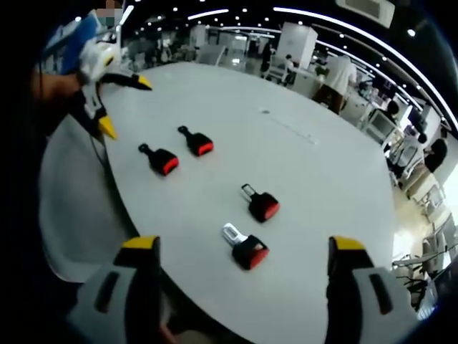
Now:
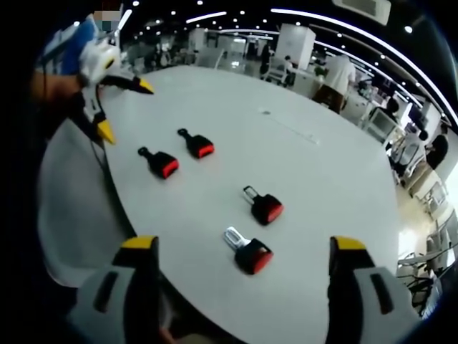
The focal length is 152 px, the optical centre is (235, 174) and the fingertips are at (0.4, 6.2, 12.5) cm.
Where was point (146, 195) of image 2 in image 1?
[146, 191]
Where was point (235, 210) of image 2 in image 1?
[233, 207]
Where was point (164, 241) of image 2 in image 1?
[166, 240]
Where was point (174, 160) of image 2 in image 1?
[175, 157]
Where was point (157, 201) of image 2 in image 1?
[157, 198]
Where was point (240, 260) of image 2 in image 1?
[237, 256]
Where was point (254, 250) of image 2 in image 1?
[251, 246]
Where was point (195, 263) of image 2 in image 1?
[194, 258]
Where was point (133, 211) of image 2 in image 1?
[133, 206]
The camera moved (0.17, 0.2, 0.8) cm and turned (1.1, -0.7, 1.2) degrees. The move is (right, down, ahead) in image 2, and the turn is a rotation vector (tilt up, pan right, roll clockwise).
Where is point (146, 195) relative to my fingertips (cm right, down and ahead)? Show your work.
In image 1: (146, 191)
Lens distortion: too large to triangulate
Depth by eye ≈ 28.0 cm
Right of the camera ≈ -18.9 cm
Down from the camera ≈ 4.5 cm
From the fingertips = (right, down, depth) - fingertips = (-18.9, 4.5, 28.0) - (0.4, 6.2, 12.5) = (-19.3, -1.7, 15.5) cm
Would closing now pinch that exact spot? no
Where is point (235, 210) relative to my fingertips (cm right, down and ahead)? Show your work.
In image 1: (233, 207)
Lens distortion: small
Corrected for the turn = (233, 207) rotated by (-1.1, 0.7, -1.2) degrees = (236, 210)
Shift in x = 236 - 235 = 1 px, too small to triangulate
Depth by eye ≈ 28.7 cm
Right of the camera ≈ 0.0 cm
Down from the camera ≈ 7.0 cm
From the fingertips = (right, down, depth) - fingertips = (0.0, 7.0, 28.7) - (0.4, 6.2, 12.5) = (-0.4, 0.8, 16.2) cm
Would closing now pinch that exact spot? no
